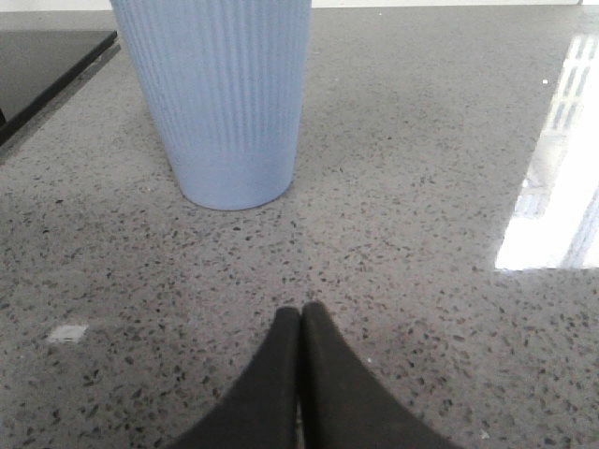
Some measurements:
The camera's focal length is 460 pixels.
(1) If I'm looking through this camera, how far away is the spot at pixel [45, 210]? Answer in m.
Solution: 0.211 m
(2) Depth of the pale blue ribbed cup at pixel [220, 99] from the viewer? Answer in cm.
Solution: 16.8 cm
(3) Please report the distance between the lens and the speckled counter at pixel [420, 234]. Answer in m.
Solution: 0.196 m
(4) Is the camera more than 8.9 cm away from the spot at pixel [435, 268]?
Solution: yep
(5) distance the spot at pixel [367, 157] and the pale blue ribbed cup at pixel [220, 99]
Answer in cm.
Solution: 10.2 cm
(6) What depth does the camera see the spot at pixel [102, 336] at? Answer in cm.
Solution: 15.5 cm
